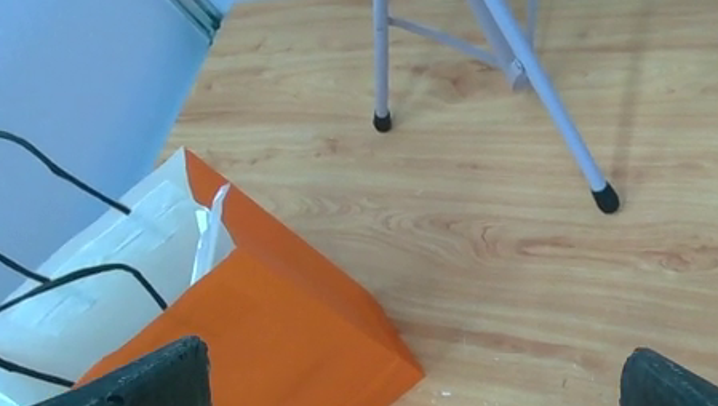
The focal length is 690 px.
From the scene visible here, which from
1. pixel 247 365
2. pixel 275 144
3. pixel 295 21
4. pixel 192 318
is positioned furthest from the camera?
pixel 295 21

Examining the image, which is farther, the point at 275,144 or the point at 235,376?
the point at 275,144

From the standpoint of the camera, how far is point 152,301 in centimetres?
54.8

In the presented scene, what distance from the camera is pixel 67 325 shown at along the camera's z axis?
0.529m

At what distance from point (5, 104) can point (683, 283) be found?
787 millimetres

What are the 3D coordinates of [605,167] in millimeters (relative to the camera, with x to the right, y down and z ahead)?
(229, -34, 620)

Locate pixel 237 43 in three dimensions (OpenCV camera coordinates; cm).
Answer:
(-16.5, -22.0, 101.3)

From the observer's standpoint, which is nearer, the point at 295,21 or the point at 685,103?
the point at 685,103

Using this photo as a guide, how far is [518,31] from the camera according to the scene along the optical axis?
1.738ft

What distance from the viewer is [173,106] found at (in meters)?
1.075

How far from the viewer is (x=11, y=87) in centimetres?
88.8

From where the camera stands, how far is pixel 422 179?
72.2 cm

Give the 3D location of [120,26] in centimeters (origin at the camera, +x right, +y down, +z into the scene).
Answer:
(-31.8, -23.7, 100.2)

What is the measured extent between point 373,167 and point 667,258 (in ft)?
1.105

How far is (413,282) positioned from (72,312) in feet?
0.976

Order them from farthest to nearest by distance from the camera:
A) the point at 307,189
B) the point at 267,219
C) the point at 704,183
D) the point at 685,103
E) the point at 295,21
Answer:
the point at 295,21, the point at 307,189, the point at 685,103, the point at 704,183, the point at 267,219

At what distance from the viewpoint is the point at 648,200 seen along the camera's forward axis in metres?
0.581

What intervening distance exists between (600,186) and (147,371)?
20.42 inches

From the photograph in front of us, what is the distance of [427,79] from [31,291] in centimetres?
46.7

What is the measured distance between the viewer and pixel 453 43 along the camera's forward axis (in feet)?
2.273

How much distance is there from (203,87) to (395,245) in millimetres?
442

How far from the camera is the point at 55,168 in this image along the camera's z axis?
892 mm
